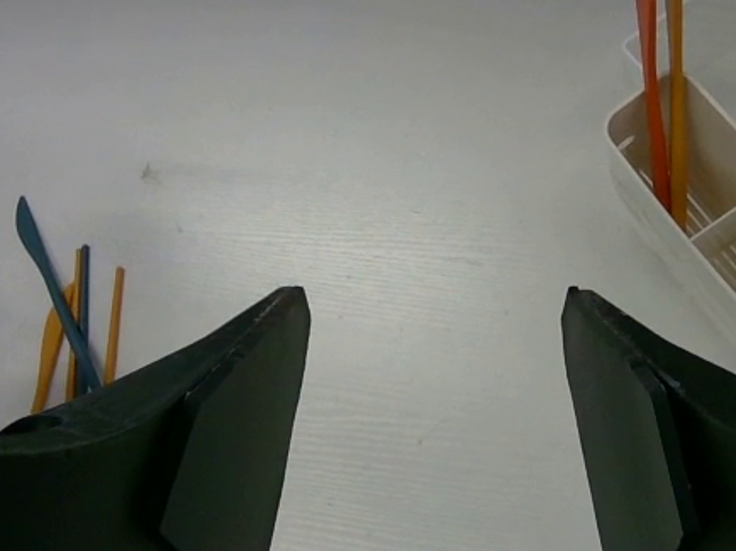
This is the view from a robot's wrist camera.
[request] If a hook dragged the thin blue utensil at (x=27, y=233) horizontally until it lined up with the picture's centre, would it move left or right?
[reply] Right.
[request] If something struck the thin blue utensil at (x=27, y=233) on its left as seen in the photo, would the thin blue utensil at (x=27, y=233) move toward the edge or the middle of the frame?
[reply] The middle.
